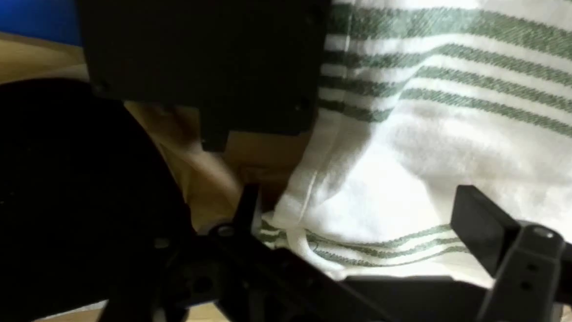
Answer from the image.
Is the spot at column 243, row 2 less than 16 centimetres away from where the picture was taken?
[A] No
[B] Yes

B

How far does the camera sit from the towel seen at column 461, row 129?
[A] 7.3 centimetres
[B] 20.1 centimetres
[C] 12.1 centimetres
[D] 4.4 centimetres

B

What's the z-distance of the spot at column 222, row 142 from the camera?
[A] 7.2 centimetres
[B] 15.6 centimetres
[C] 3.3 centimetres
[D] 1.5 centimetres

B

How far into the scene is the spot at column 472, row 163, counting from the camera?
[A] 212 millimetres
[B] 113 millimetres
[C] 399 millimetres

A

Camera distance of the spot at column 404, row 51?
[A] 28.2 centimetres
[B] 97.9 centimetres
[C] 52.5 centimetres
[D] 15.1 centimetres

D

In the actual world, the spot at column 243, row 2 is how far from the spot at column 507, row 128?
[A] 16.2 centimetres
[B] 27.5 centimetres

A

